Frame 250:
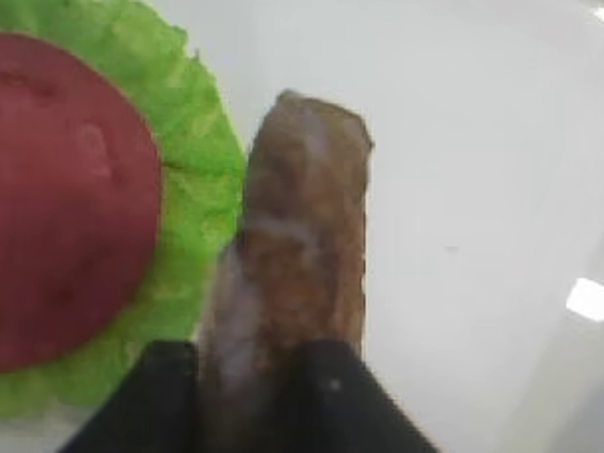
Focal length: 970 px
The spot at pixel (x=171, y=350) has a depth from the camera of 11.3 centimetres.
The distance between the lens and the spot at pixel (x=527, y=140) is 28.8 centimetres.
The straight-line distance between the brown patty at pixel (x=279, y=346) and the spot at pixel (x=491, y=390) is 17.6 centimetres.
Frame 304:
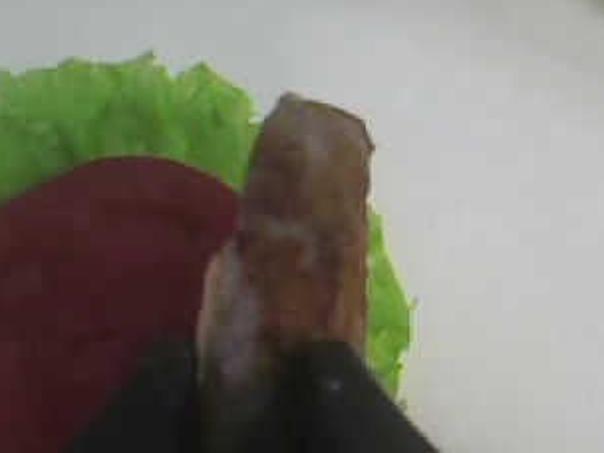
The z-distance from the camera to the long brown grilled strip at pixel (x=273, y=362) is 11.5 centimetres.
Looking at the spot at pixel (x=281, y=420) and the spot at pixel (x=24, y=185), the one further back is the spot at pixel (x=24, y=185).
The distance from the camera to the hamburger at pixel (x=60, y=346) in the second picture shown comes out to 19.4 centimetres.
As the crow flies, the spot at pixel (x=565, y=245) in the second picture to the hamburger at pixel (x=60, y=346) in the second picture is 13.0 centimetres.
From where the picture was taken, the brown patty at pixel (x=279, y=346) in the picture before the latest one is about 11.6 centimetres away.
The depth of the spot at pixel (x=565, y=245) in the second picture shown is 25.0 centimetres.
